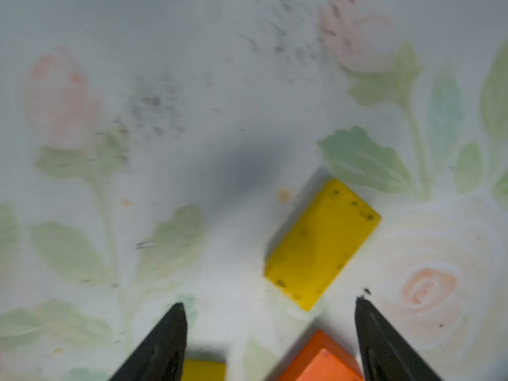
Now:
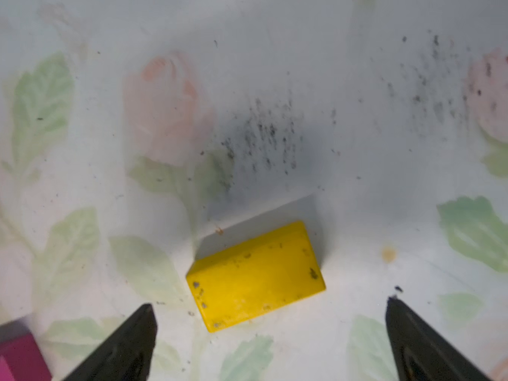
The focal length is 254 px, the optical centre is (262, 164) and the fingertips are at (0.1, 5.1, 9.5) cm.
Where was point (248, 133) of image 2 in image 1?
[135, 107]
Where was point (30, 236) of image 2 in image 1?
out of view
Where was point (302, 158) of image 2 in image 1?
[188, 121]
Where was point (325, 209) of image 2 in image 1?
[217, 165]
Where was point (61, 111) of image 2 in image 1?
out of view
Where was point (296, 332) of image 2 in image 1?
[215, 285]
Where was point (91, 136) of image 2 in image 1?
out of view
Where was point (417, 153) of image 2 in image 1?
[289, 97]
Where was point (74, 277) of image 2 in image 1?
[2, 271]
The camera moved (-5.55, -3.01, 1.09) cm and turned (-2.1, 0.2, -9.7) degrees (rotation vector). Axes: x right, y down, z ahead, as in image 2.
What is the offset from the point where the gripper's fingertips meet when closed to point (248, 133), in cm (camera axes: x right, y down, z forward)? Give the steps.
In image 1: (135, 107)
Lens distortion: small
Corrected for the turn = (135, 107) rotated by (2.1, -0.2, 9.7) degrees = (145, 76)
Parallax in x = 145 - 248 = -103 px
Pixels from centre = 145 - 262 = -117 px
Depth = (focal length * move right - pixels from centre * move ahead) / parallax = (254 * (-5.55) - (-117) * 1.09) / (-103) = (-1409.7 - (-127.53)) / (-103) = -1282.17 / (-103) = 12.4 cm
Right of the camera = (x - centre x) * depth / focal length = (248 - 262) * 12.4 / 254 = -0.7 cm
Down from the camera = (y - centre y) * depth / focal length = (133 - 164) * 12.4 / 254 = -1.5 cm
From the fingertips = (right, down, depth) - fingertips = (-0.7, -1.5, 12.4) - (0.1, 5.1, 9.5) = (-0.8, -6.6, 2.9) cm
Between the fingers? no
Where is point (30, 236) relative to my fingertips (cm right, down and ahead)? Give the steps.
In image 1: out of view, so can't triangulate
Estimated depth ≈ 13.2 cm
Right of the camera ≈ -12.1 cm
Down from the camera ≈ 3.5 cm
From the fingertips = (right, down, depth) - fingertips = (-12.1, 3.5, 13.2) - (0.1, 5.1, 9.5) = (-12.2, -1.6, 3.7) cm
Between the fingers? no
